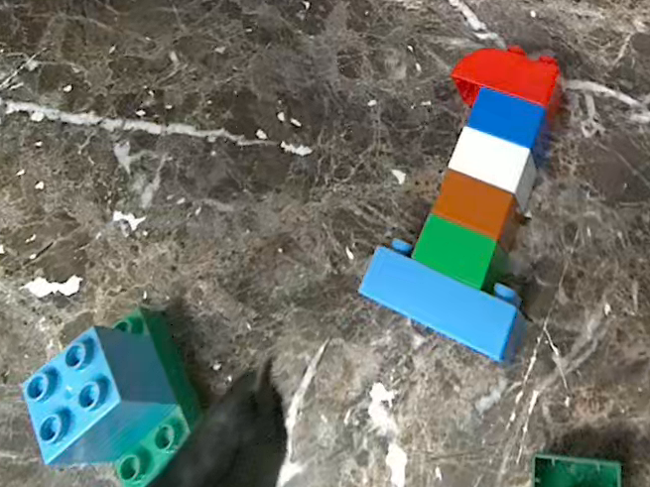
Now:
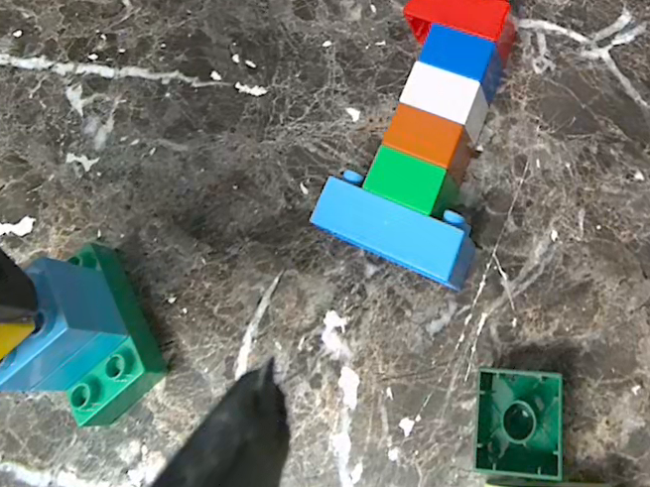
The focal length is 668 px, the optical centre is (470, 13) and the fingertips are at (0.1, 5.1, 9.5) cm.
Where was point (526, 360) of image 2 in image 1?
[580, 444]
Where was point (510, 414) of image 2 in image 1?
out of view
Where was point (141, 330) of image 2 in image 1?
[189, 399]
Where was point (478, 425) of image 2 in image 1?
out of view
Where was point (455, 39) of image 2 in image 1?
[504, 103]
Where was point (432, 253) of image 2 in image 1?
[482, 330]
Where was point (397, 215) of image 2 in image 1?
[447, 288]
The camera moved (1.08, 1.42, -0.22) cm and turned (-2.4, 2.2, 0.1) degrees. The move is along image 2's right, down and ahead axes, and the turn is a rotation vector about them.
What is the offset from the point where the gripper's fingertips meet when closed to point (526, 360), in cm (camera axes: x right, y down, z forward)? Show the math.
In image 1: (580, 444)
Lens distortion: small, but non-square pixels can throw off triangulation
Depth ≈ 27.4 cm
Right of the camera ≈ 2.3 cm
Down from the camera ≈ 13.3 cm
Offset = (right, down, depth) - fingertips = (2.3, 13.3, 27.4) - (0.1, 5.1, 9.5) = (2.2, 8.2, 17.9) cm
Would closing now pinch that exact spot? no
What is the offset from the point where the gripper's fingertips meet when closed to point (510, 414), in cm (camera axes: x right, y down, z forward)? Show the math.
In image 1: out of view, so can't triangulate
Depth ≈ 25.1 cm
Right of the camera ≈ 1.5 cm
Down from the camera ≈ 14.1 cm
Offset = (right, down, depth) - fingertips = (1.5, 14.1, 25.1) - (0.1, 5.1, 9.5) = (1.4, 9.0, 15.6) cm
Would closing now pinch that exact spot? no
